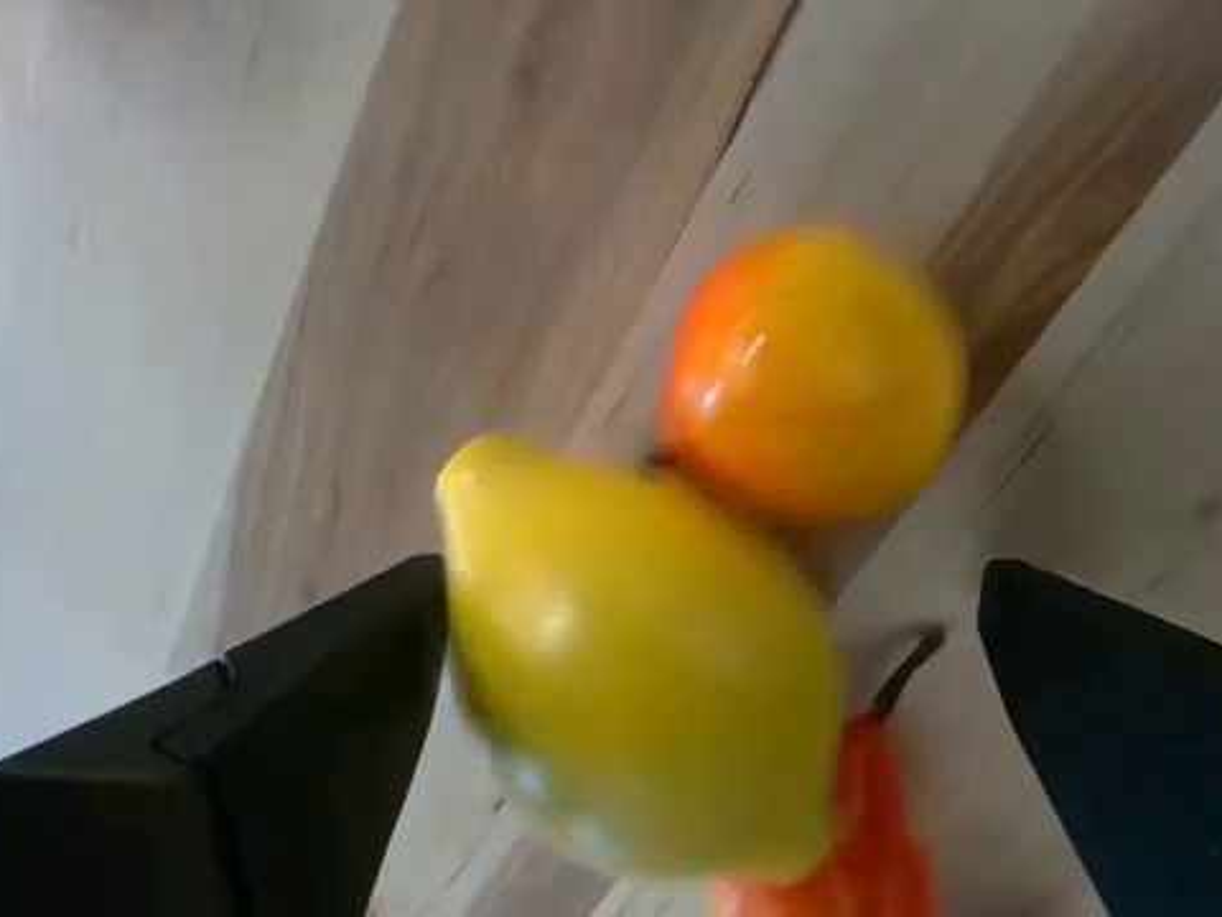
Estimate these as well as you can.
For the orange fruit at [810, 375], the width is 0.033 meters.
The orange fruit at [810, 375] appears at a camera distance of 0.084 meters.
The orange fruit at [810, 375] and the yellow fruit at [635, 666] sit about 0.035 meters from each other.
